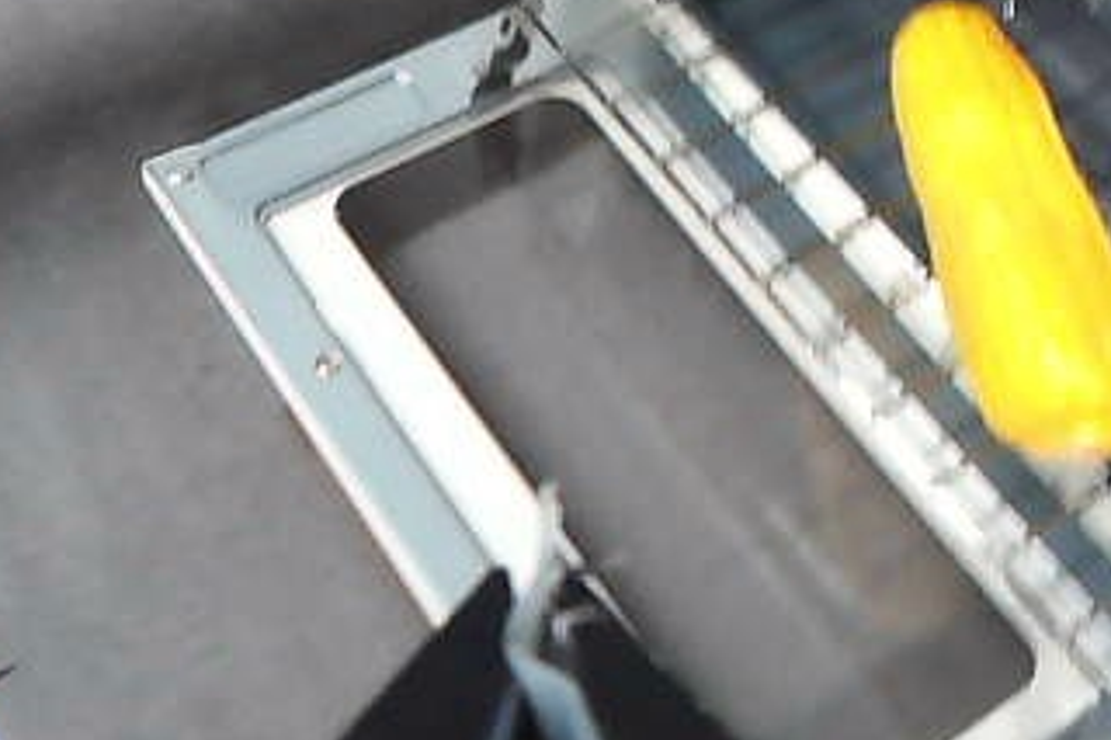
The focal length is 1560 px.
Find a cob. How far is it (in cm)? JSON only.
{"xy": [1022, 220], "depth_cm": 37.9}
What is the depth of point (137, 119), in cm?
51.1
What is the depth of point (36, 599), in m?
0.427
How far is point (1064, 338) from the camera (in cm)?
36.1
